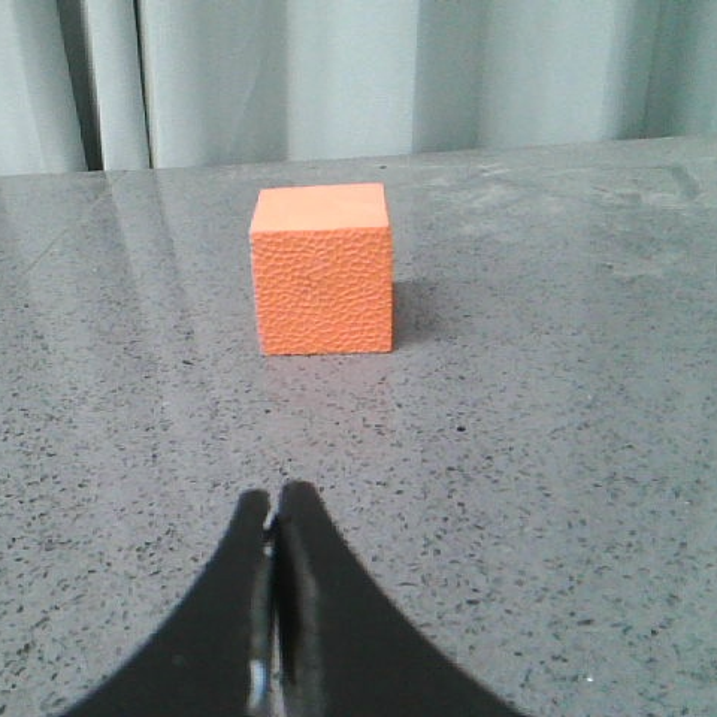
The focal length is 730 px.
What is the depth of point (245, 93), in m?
0.64
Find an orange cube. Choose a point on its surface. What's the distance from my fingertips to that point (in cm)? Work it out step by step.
Where the fingertips would meet: at (293, 543), depth: about 11.7 cm
Orange cube: at (320, 239), depth: about 30.2 cm
Forward = object depth - fingertip depth = 30.2 - 11.7 = 18.5 cm
Right of the fingertips: about 1.6 cm
Down from the fingertips: about -7.4 cm
Straight-line distance = sqrt(forward^2 + right^2 + down^2) = sqrt(18.5^2 + 1.6^2 + (-7.4)^2) = 20.0 cm
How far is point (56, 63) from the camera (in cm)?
62.8
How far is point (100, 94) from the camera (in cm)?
63.2
